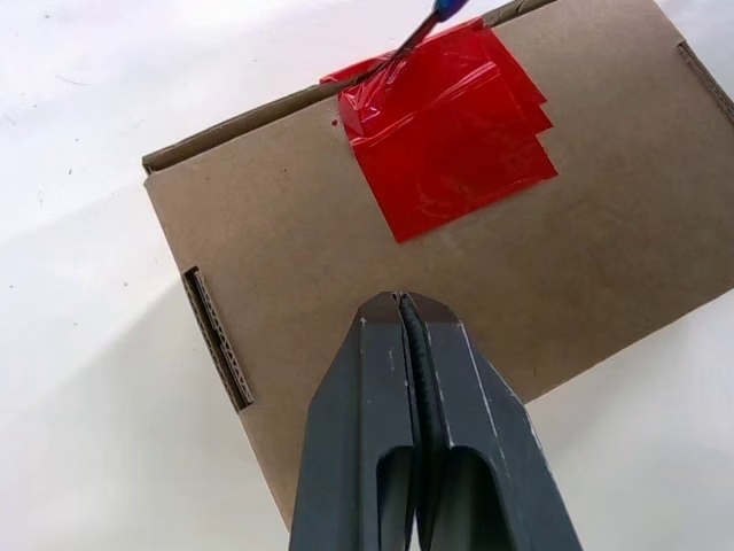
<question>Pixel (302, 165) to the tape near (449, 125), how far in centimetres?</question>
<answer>3.8 centimetres</answer>
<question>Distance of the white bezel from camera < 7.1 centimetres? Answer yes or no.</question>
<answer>The camera can't see the white bezel from here.</answer>
